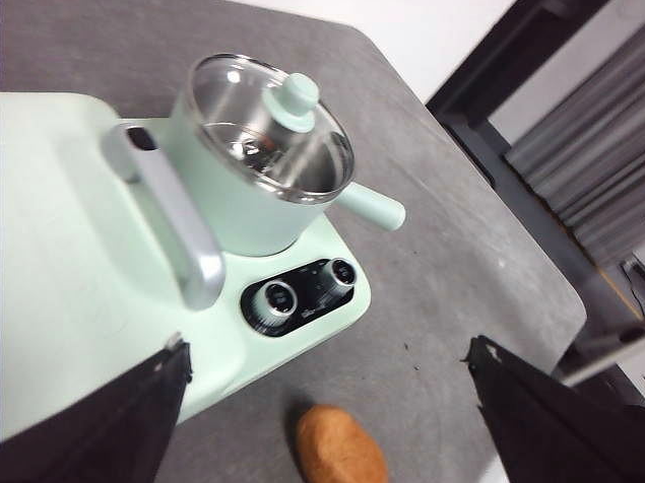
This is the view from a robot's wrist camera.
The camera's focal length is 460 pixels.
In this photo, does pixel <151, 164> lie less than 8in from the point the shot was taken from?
No

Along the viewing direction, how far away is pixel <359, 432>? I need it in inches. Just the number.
15.0

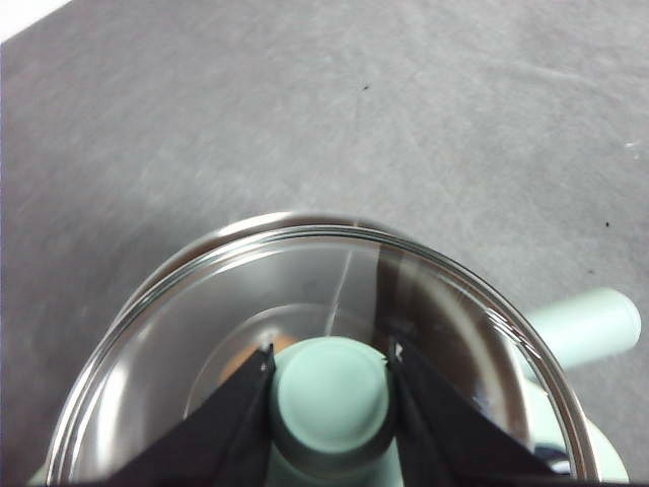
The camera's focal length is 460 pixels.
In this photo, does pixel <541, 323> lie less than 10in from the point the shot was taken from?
Yes

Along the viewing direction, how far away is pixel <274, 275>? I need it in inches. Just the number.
7.1

